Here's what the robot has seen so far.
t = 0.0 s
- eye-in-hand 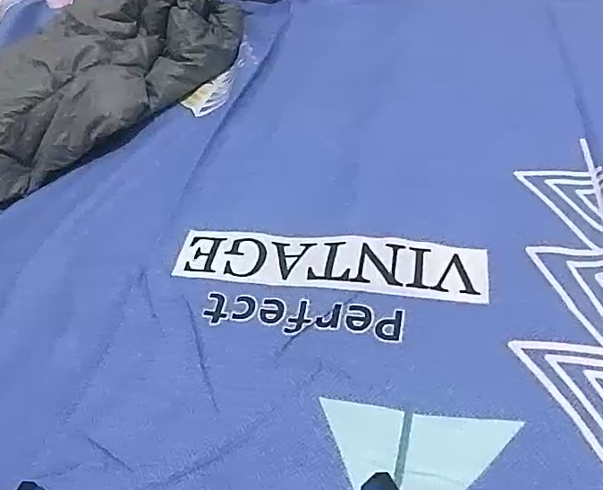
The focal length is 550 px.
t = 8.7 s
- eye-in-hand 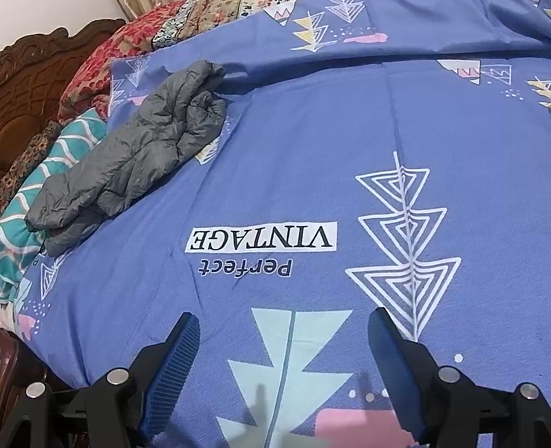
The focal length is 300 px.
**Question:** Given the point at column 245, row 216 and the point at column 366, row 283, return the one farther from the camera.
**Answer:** the point at column 245, row 216

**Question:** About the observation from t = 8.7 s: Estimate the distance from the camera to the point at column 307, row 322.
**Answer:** 240mm

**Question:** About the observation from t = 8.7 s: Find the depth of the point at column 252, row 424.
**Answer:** 191mm

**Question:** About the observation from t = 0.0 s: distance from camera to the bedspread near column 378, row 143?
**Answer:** 356mm

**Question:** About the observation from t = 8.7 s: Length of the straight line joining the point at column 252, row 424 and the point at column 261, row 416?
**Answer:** 10mm

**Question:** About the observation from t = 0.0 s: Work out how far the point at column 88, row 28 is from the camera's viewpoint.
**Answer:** 457mm

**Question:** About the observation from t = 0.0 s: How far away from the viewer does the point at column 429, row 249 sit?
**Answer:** 286mm

